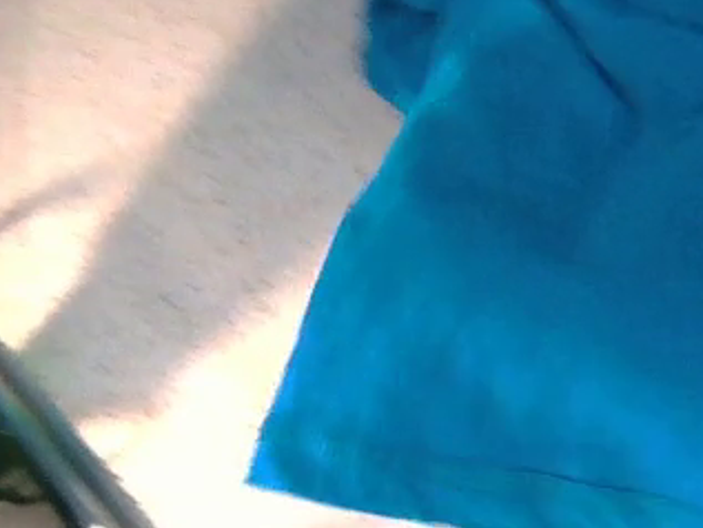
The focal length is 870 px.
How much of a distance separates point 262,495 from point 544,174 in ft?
0.589

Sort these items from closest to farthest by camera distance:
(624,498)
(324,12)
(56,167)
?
1. (624,498)
2. (324,12)
3. (56,167)

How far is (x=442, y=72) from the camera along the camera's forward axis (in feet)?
1.145

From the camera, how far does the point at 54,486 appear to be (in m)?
0.443

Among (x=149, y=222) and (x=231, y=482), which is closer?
(x=231, y=482)

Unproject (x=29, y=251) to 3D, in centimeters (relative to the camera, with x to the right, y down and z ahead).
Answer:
(-19.1, -0.7, 50.6)

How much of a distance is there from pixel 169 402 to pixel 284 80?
16.8 centimetres

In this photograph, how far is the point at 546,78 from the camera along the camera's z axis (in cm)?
32.7

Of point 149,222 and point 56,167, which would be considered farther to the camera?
point 56,167

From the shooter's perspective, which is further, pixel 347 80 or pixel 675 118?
pixel 347 80

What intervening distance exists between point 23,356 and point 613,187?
34.0 centimetres

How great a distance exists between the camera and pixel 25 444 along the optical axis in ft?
1.511

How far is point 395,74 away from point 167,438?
0.200m

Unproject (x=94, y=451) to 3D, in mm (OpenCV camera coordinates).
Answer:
(-133, 97, 436)

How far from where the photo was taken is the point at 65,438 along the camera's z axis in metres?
0.450

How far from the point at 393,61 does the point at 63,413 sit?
0.252 metres

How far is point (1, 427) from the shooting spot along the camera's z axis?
47.0 centimetres

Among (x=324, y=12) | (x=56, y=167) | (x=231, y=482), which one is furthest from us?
(x=56, y=167)

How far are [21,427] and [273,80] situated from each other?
23.3cm

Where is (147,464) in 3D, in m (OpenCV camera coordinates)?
(-0.100, 0.098, 0.414)

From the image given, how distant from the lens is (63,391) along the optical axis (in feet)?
1.507

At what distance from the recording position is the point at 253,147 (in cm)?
43.2

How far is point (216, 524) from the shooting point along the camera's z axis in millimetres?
384
